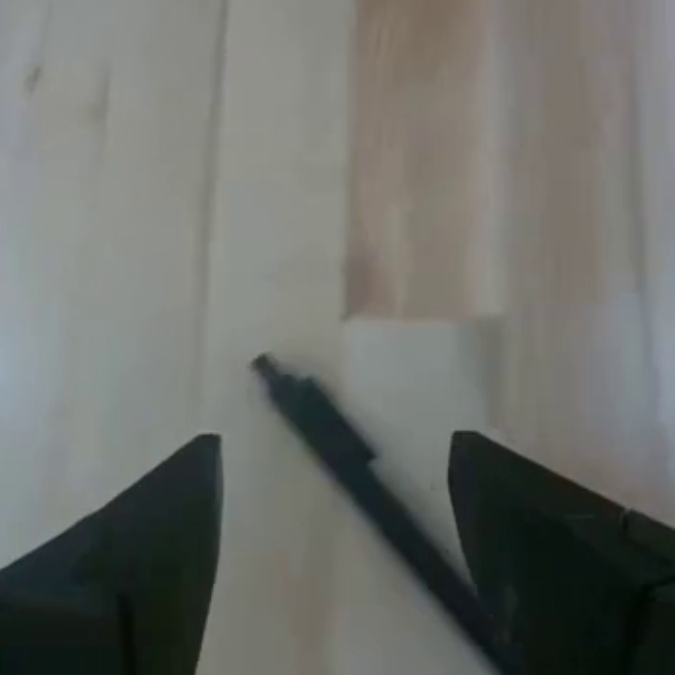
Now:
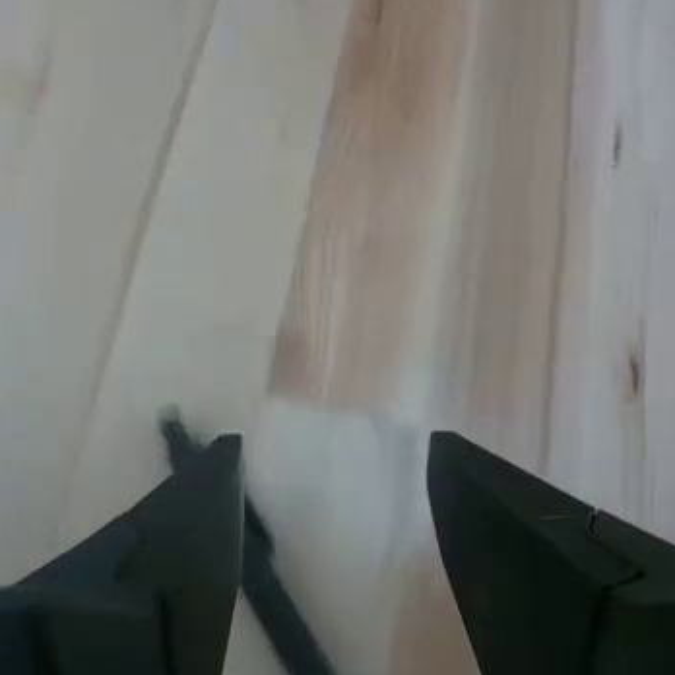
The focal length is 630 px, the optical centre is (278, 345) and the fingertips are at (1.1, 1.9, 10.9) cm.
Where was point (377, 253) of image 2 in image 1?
[429, 154]
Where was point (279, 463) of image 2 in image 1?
[368, 378]
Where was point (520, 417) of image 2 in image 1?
[612, 283]
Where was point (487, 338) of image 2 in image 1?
[562, 210]
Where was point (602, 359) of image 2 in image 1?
out of view
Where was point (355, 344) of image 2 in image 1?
[423, 251]
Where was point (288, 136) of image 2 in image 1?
[321, 64]
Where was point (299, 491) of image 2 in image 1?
[393, 400]
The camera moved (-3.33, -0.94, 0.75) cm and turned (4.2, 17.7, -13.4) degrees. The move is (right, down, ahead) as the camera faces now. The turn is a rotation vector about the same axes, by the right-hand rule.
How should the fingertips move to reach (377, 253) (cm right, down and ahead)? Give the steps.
Match in image 1: (429, 154)
Lens distortion: small
With the camera's turn undone = (429, 154) rotated by (-4.2, -17.7, 13.4) degrees = (265, 225)
Disparity in x = 265 − 377 = -112 px
Pixels from centre = 265 − 278 = -13 px
Depth = (focal length × move right − pixels from centre × move ahead) / disparity = (630 × (-3.33) − (-13) × 0.75) / (-112) = (-2097.9 − (-9.75)) / (-112) = -2088.15 / (-112) = 18.6 cm
Right of the camera = (x − centre x) × depth / focal length = (377 − 278) × 18.6 / 630 = 2.9 cm
Down from the camera = (y − centre y) × depth / focal length = (253 − 345) × 18.6 / 630 = -2.7 cm
From the fingertips = (right, down, depth) − fingertips = (2.9, -2.7, 18.6) − (1.1, 1.9, 10.9) = (1.8, -4.6, 7.7) cm
Between the fingers? no
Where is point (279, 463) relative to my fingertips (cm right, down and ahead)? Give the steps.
Match in image 1: (368, 378)
Lens distortion: small
With the camera's turn undone = (368, 378) rotated by (-4.2, -17.7, 13.4) degrees = (158, 422)
Disparity in x = 158 − 279 = -121 px
Pixels from centre = 158 − 278 = -120 px
Depth = (focal length × move right − pixels from centre × move ahead) / disparity = (630 × (-3.33) − (-120) × 0.75) / (-121) = (-2097.9 − (-90)) / (-121) = -2007.9 / (-121) = 16.6 cm
Right of the camera = (x − centre x) × depth / focal length = (279 − 278) × 16.6 / 630 = 0.0 cm
Down from the camera = (y − centre y) × depth / focal length = (463 − 345) × 16.6 / 630 = 3.1 cm
From the fingertips = (right, down, depth) − fingertips = (0.0, 3.1, 16.6) − (1.1, 1.9, 10.9) = (-1.1, 1.2, 5.7) cm
Between the fingers? no
